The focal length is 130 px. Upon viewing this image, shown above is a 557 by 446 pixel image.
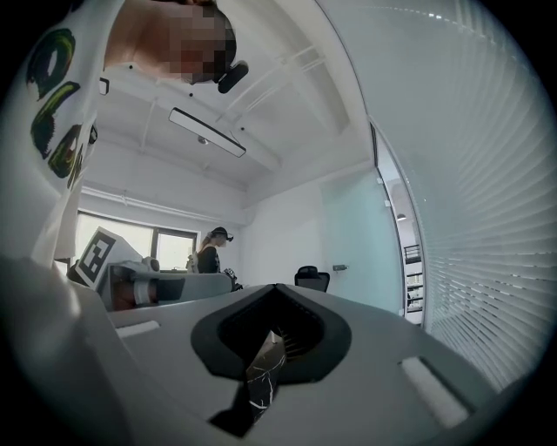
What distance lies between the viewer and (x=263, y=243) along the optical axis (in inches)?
113.82

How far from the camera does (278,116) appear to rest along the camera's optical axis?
6.757 feet

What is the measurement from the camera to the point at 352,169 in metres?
1.947

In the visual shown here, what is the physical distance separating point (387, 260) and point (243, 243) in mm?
3071

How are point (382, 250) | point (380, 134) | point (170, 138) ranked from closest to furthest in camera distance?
1. point (380, 134)
2. point (382, 250)
3. point (170, 138)

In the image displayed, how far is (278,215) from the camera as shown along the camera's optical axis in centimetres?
275.4

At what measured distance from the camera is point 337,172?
6.951 ft

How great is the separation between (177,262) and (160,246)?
52.5 centimetres

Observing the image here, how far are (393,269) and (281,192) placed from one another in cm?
245.8

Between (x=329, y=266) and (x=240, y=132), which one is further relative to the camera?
(x=240, y=132)

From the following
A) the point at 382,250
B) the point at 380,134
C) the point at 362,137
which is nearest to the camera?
the point at 380,134

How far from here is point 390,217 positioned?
4.812ft

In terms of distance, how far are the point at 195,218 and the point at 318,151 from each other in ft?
9.916

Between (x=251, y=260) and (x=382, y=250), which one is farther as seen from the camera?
(x=251, y=260)

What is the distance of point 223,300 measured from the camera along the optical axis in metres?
0.074

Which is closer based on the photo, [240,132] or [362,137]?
[362,137]

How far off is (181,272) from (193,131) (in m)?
2.863

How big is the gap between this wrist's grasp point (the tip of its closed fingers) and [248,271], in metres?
3.207

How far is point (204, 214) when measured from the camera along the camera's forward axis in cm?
256.9

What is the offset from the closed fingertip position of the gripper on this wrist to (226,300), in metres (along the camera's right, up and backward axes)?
(-0.026, 0.001, 0.032)

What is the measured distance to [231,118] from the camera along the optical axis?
1881mm

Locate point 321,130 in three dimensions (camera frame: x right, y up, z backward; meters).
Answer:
(0.927, 1.901, -2.375)

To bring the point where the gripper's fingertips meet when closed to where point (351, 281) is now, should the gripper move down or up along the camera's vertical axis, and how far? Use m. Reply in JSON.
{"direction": "down", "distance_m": 0.827}

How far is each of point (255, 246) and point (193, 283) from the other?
9.947 ft

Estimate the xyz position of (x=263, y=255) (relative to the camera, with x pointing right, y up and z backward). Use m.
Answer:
(-0.320, -0.786, -2.810)

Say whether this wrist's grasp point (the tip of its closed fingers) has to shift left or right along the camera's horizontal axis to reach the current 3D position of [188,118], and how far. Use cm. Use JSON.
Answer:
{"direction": "left", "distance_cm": 118.8}

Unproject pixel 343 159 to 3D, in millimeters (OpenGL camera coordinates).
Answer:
(1174, 1079, -2079)
